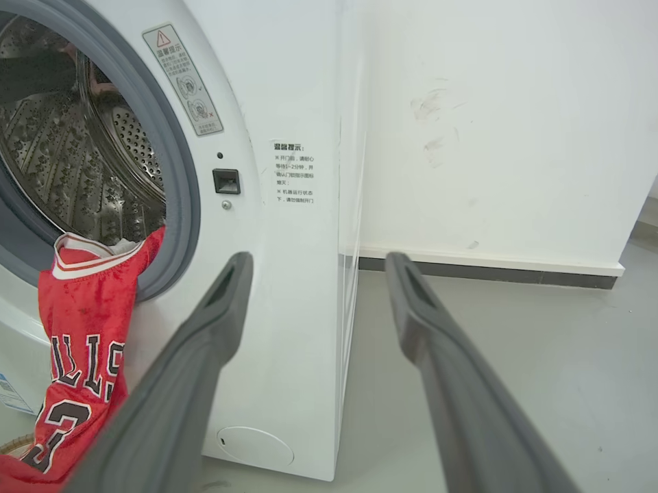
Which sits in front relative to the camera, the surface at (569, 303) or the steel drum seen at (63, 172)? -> steel drum seen at (63, 172)
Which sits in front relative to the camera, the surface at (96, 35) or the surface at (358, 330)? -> surface at (96, 35)
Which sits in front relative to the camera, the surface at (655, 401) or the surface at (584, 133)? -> surface at (655, 401)
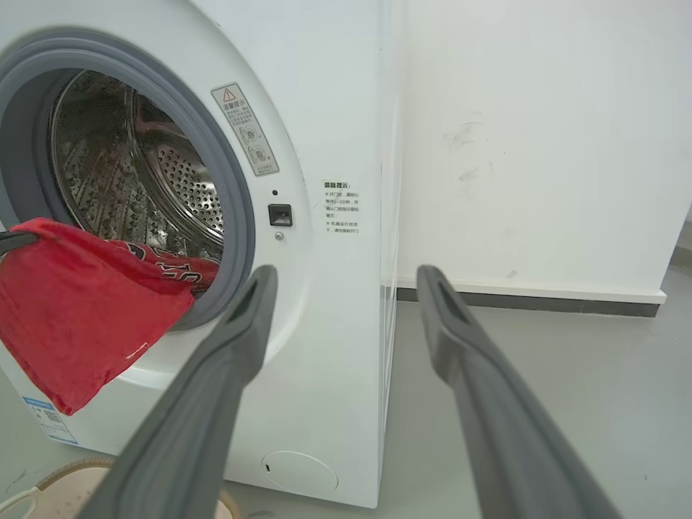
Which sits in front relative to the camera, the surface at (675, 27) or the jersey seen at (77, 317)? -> jersey seen at (77, 317)
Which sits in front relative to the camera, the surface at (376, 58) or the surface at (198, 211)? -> surface at (376, 58)
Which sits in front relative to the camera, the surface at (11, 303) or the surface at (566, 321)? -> surface at (11, 303)
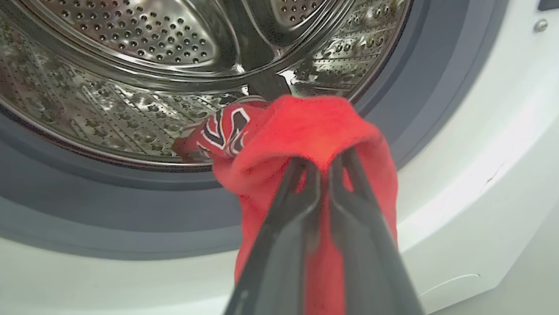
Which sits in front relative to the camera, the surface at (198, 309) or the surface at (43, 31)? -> surface at (198, 309)
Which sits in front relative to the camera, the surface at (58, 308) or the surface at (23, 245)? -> surface at (23, 245)
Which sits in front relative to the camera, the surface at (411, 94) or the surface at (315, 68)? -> surface at (411, 94)
